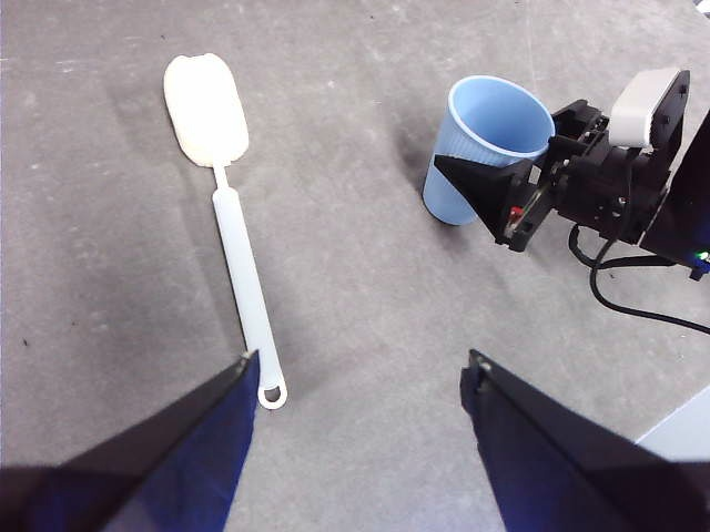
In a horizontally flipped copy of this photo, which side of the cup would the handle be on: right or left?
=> Right
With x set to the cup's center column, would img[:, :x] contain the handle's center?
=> Yes
